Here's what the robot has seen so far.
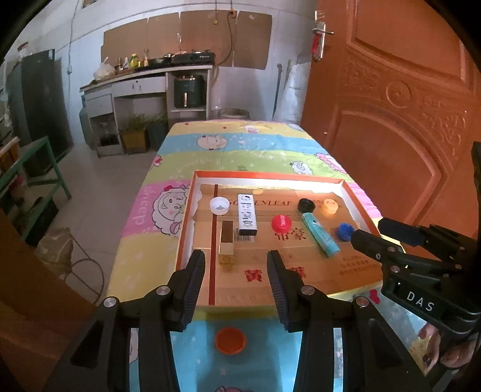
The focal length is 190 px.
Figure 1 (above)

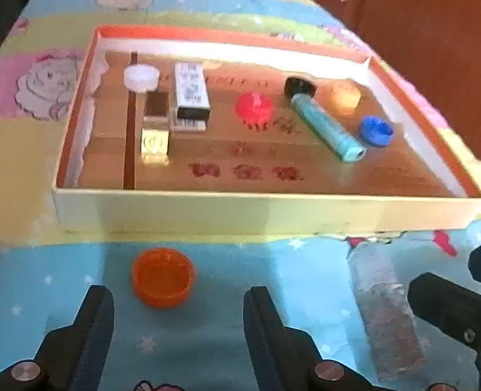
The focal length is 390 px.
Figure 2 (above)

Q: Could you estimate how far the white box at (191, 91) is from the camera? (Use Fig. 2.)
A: Roughly 30.6cm from the viewpoint.
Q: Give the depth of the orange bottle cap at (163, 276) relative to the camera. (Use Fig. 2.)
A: Somewhere near 18.9cm.
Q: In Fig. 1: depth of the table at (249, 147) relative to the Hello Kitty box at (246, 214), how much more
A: 20.1cm.
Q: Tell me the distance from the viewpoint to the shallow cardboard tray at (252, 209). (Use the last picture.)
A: Its depth is about 21.1cm.
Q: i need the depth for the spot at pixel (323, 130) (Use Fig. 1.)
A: 67.4cm or so.
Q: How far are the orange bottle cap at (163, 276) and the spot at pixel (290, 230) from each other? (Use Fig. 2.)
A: That's roughly 8.3cm.
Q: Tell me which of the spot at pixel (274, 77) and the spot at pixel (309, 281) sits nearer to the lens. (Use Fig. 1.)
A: Should be the spot at pixel (309, 281).
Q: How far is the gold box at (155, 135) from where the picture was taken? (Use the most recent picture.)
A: Roughly 24.6cm.
